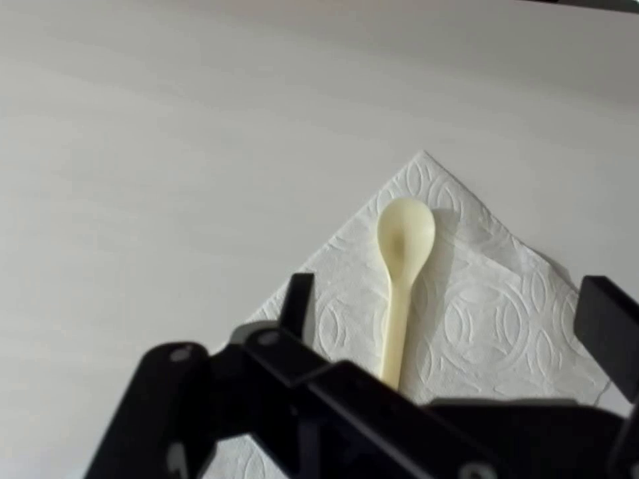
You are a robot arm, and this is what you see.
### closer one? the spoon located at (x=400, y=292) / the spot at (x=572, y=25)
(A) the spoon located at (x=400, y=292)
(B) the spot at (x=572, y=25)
(A) the spoon located at (x=400, y=292)

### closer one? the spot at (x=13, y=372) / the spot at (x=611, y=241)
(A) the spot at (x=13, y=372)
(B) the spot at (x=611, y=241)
(A) the spot at (x=13, y=372)

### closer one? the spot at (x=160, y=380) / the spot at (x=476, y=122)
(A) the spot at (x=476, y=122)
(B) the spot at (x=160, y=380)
(B) the spot at (x=160, y=380)

